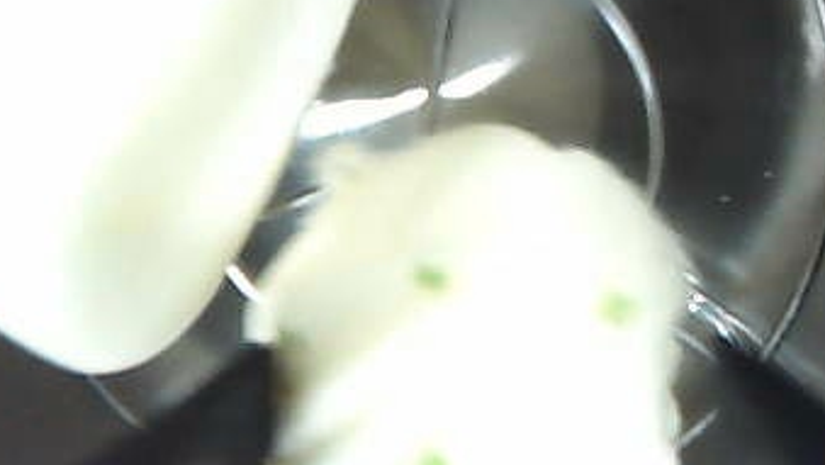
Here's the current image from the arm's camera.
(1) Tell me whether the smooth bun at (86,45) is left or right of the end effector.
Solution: left
